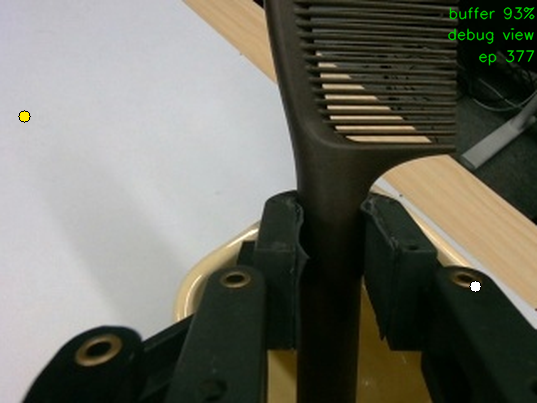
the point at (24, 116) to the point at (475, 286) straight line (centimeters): 29.8
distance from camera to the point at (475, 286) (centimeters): 6.4
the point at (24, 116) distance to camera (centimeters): 26.6
